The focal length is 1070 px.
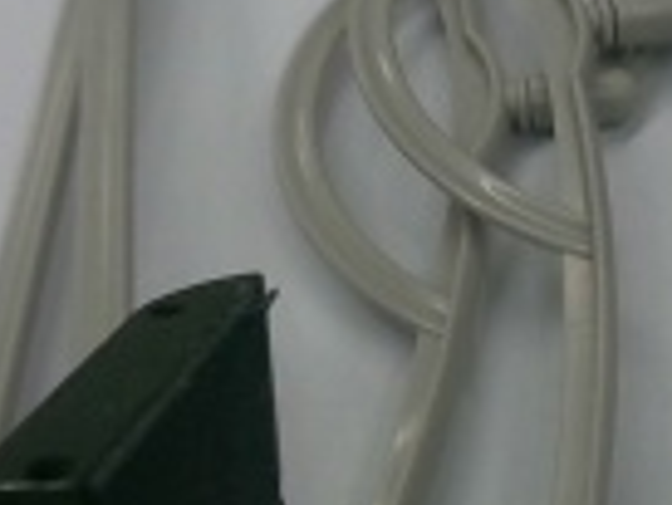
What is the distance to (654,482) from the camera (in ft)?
0.60

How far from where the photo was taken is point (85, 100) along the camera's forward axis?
0.27 meters

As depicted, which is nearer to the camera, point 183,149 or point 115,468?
point 115,468

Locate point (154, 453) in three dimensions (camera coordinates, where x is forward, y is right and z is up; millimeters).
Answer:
(79, -12, -14)

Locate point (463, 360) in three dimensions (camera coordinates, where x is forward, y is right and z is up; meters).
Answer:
(0.205, 0.025, -0.021)

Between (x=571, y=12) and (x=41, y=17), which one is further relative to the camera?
(x=41, y=17)

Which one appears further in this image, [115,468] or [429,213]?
[429,213]

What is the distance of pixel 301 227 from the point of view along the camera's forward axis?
230 mm

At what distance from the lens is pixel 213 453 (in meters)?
0.09

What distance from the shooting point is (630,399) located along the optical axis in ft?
0.63

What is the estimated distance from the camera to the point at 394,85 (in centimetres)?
23.1

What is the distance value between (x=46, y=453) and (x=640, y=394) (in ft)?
0.46

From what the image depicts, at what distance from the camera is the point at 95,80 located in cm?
27.3

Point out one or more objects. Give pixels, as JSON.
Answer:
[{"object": "hangers", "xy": [492, 169]}]

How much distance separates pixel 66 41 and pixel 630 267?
0.505 feet

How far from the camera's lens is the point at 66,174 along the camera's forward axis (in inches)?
10.35

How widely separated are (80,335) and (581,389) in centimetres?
10.3

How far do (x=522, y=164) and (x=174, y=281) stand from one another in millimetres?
79
